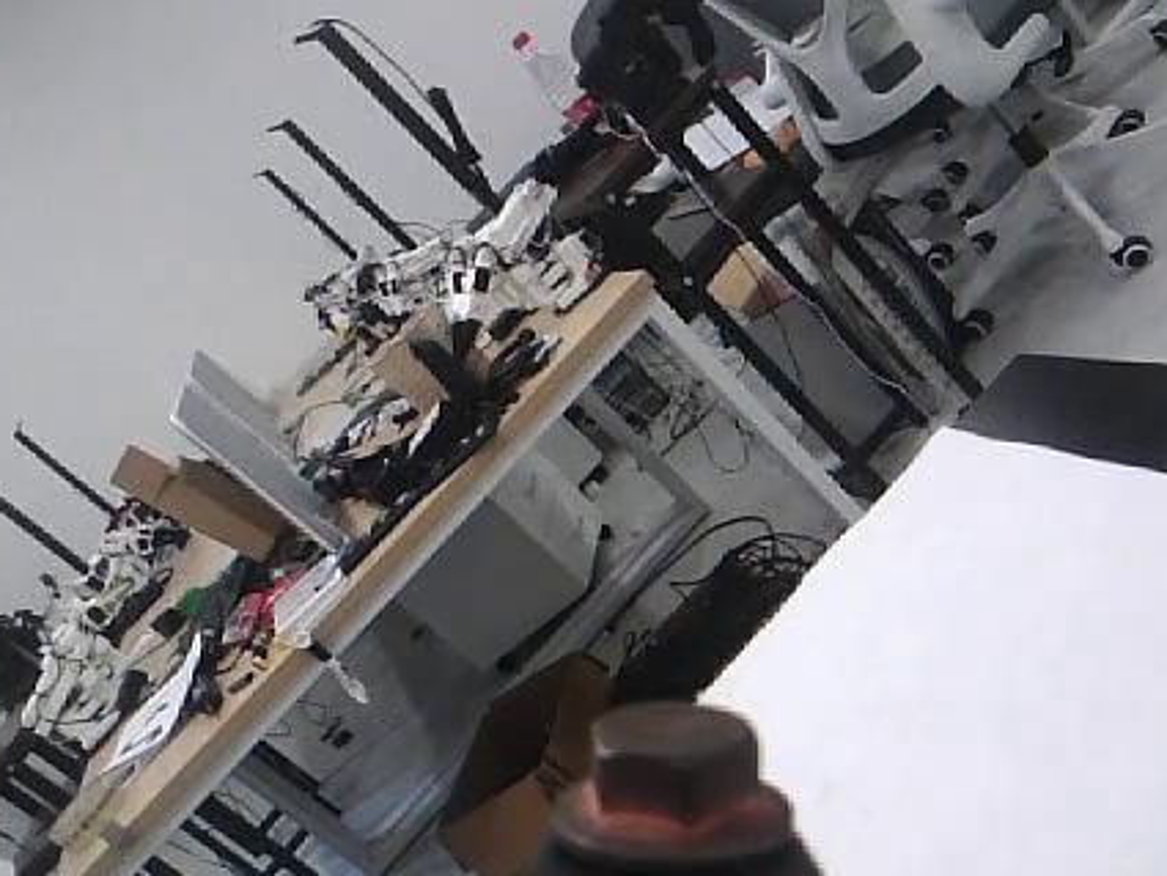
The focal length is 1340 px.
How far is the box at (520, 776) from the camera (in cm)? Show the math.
Actual size ≈ 42.9 cm
Endpoints: (477, 874), (576, 653)
Size in pixels = sqrt((576 - 477)^2 + (874 - 653)^2) = 242 px
Distance = focal length * actual size / size in pixels = 1340 * 42.9 / 242 = 237.5 cm
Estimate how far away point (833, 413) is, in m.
2.701
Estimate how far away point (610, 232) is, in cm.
210.7
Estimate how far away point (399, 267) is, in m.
3.207
